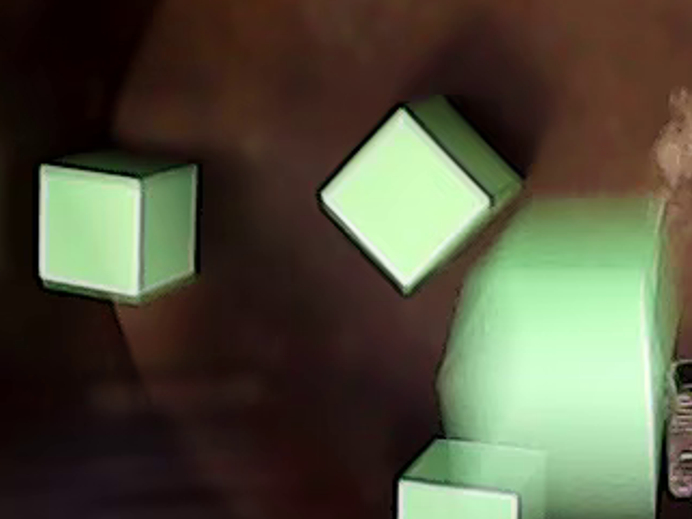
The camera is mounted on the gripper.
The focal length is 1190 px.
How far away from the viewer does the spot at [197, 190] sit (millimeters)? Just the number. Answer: 251
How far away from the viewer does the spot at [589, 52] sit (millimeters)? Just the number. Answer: 212
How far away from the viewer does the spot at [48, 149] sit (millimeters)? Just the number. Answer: 249
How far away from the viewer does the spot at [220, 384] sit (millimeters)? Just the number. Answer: 257
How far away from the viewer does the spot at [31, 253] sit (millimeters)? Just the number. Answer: 251
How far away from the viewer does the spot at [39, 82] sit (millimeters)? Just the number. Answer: 241
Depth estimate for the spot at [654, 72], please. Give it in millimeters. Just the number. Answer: 208
